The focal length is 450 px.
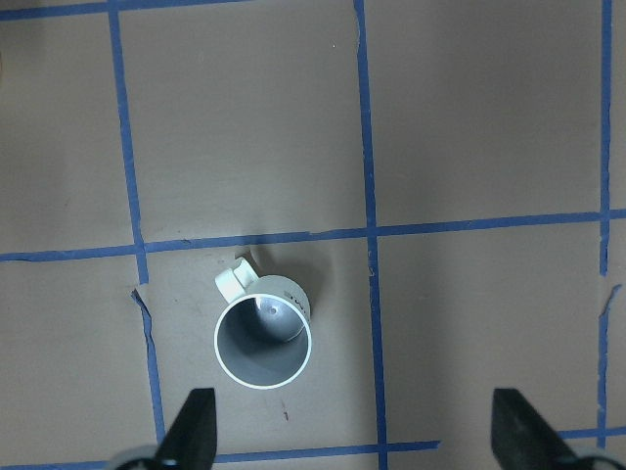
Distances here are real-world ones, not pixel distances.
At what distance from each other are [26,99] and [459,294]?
486 mm

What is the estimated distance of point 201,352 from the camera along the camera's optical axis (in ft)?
1.601

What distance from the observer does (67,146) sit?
46.2 cm

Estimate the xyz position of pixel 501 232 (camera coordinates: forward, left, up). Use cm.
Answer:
(47.1, -19.3, 0.5)

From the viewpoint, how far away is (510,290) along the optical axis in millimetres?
478

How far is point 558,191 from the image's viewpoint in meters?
0.466

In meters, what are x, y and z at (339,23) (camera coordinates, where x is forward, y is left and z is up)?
(0.448, -0.024, 0.210)

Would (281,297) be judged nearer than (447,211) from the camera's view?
Yes

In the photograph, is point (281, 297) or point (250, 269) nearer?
point (281, 297)

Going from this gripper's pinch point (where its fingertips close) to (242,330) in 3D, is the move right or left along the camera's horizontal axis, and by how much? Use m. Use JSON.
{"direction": "left", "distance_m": 0.087}

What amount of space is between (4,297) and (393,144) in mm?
440

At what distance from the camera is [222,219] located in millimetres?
471

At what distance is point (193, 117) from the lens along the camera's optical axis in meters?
0.458

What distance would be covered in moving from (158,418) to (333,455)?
195 mm

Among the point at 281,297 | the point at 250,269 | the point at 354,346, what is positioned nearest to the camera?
the point at 281,297

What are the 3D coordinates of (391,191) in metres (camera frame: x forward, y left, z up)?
(0.467, -0.078, 0.047)

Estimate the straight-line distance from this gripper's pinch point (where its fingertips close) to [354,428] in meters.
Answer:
0.371

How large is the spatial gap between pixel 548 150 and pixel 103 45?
459 millimetres

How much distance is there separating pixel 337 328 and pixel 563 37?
14.62 inches

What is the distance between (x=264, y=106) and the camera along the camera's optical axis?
1.500ft

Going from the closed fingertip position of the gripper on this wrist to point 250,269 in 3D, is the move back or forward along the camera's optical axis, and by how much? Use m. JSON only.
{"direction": "forward", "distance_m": 0.295}

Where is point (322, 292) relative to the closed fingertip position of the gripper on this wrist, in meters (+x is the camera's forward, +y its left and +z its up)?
(0.320, 0.005, -0.001)

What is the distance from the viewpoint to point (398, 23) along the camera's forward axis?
1.468 feet

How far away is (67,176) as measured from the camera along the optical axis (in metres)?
0.465

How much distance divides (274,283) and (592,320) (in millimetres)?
340

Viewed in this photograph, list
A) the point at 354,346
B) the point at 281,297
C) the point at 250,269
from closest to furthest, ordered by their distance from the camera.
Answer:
the point at 281,297, the point at 250,269, the point at 354,346
